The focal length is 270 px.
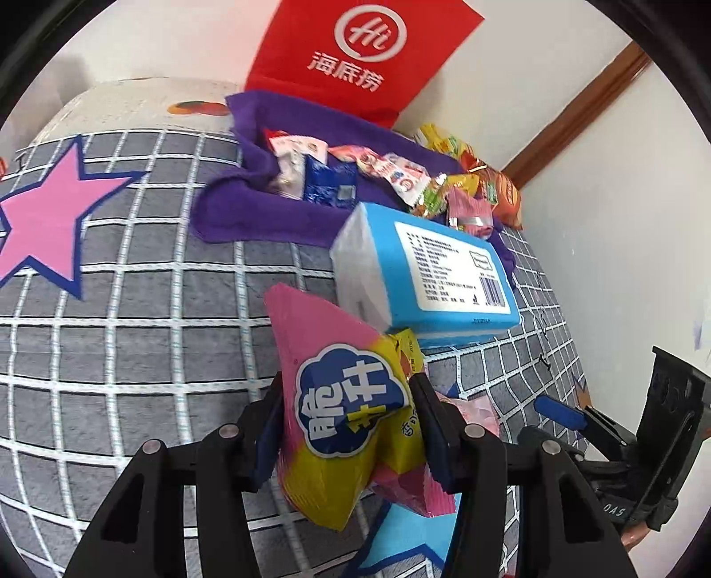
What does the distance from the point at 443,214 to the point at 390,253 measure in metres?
0.210

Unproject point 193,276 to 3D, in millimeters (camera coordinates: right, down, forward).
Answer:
(-100, -20, 151)

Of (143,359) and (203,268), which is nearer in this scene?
(143,359)

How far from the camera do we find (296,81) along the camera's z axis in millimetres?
248

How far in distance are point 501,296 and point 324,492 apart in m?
0.203

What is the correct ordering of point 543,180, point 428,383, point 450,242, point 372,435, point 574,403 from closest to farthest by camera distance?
1. point 372,435
2. point 428,383
3. point 450,242
4. point 574,403
5. point 543,180

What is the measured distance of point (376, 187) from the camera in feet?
0.914

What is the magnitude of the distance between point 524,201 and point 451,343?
67.5 cm

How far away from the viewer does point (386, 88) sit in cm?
27.5

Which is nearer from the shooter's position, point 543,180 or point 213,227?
point 213,227

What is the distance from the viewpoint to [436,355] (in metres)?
0.213

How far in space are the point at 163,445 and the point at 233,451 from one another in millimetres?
25

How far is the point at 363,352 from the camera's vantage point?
8.9cm

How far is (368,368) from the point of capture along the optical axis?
0.282 ft

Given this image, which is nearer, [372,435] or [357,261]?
[372,435]

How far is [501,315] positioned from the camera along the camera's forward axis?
0.196 m

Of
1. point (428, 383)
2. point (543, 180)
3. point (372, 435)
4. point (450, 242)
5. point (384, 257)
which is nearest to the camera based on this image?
point (372, 435)

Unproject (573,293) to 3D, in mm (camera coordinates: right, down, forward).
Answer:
(566, -41, 525)

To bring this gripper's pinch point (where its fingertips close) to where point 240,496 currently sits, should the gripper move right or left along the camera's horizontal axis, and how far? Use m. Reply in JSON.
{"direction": "left", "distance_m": 0.029}

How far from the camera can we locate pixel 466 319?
17.2 centimetres

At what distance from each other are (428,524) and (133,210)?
0.310 m

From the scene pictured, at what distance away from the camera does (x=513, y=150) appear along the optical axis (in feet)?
1.841

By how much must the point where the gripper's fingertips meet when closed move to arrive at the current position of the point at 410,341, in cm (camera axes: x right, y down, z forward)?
(3.1, -1.8, 1.1)

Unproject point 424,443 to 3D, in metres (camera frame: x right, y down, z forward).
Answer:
(0.027, 0.049, 0.089)

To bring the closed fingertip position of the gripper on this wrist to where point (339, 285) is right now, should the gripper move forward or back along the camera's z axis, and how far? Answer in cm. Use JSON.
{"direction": "forward", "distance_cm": 6.6}

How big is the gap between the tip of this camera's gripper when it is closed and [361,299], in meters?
0.055

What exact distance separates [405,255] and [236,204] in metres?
0.113
